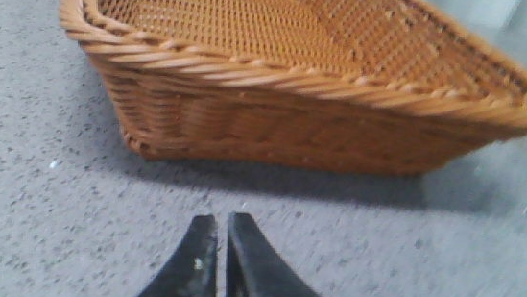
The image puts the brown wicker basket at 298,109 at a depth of 19.1 cm.
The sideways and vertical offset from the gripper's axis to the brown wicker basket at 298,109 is 3.3 cm right and 1.5 cm up.
